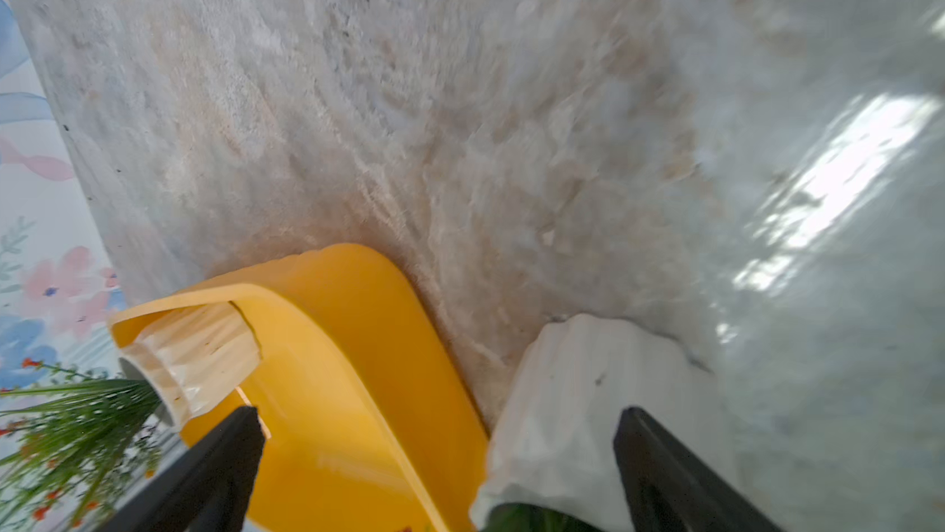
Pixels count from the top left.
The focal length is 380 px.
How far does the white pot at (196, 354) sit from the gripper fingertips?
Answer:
30.5 centimetres
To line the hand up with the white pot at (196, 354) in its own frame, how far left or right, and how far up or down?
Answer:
left: 20.7 centimetres / down: 14.9 centimetres
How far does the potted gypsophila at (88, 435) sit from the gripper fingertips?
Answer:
35.5 centimetres
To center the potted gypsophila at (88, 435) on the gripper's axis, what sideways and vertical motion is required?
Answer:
left: 27.6 centimetres / down: 18.5 centimetres
